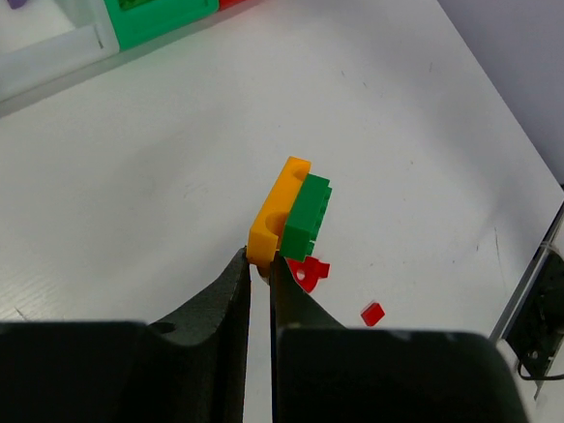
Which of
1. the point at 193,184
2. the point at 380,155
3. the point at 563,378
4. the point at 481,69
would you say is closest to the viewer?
the point at 193,184

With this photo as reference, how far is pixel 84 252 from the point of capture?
314 mm

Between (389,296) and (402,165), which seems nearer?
(389,296)

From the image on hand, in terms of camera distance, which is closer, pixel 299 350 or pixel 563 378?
pixel 299 350

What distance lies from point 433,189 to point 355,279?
0.626 ft

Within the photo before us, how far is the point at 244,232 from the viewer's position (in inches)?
15.08

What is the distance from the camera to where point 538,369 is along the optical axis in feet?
1.707

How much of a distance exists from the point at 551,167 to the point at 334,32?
0.510m

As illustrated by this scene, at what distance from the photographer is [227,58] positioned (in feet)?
1.387

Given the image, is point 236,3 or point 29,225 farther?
point 236,3

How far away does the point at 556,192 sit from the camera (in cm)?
66.9

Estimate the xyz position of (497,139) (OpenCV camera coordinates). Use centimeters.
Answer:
(35.5, -11.8, 62.4)

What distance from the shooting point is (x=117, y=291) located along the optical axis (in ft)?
1.043

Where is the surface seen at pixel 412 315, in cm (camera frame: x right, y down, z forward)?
(15.8, 12.5, 45.7)

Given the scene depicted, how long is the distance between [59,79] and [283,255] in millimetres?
318

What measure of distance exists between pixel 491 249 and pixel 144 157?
0.490m

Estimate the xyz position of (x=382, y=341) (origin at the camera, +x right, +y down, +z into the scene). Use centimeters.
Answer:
(0.9, 1.1, 3.3)

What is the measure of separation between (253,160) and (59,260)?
0.207m

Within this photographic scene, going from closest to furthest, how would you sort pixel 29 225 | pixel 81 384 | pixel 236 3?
pixel 81 384 → pixel 29 225 → pixel 236 3

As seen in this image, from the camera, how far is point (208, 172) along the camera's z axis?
1.249ft

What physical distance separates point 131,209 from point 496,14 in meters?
0.657

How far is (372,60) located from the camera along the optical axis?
53.0 cm

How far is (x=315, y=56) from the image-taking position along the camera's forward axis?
1.586 feet
